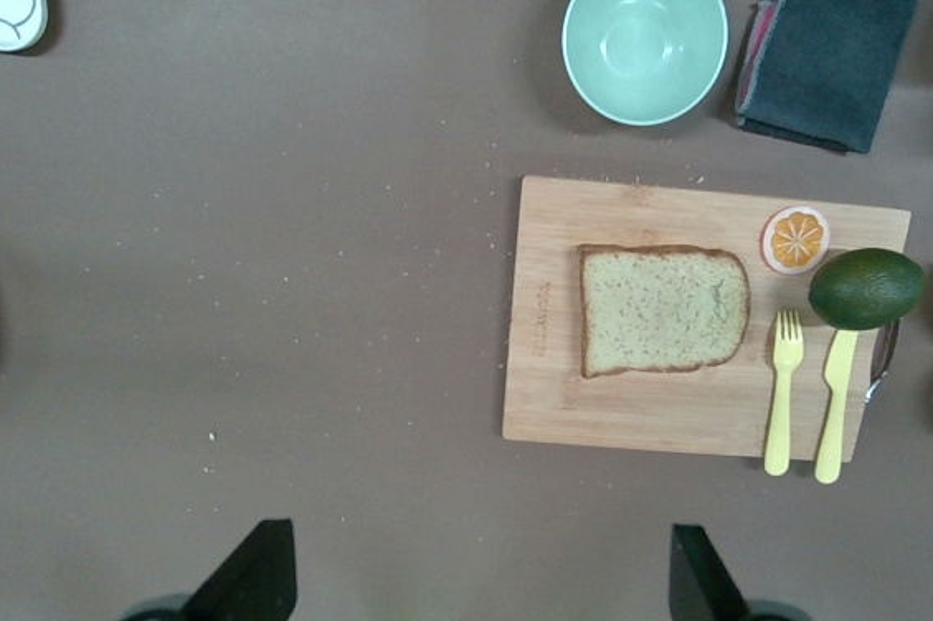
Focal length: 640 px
The true width of the orange slice is 5.6 centimeters.
